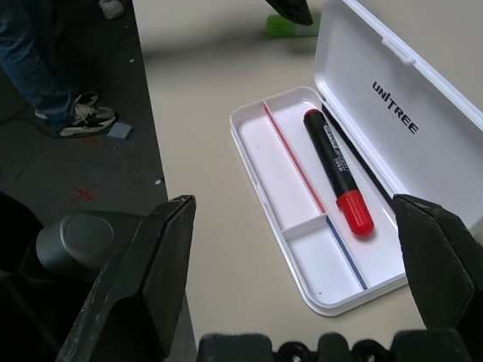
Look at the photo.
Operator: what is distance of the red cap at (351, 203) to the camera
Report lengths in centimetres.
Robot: 24.2 cm or so.
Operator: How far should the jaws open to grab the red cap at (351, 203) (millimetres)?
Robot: Something like 16 mm.
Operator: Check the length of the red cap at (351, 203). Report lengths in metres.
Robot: It's about 0.034 m long.
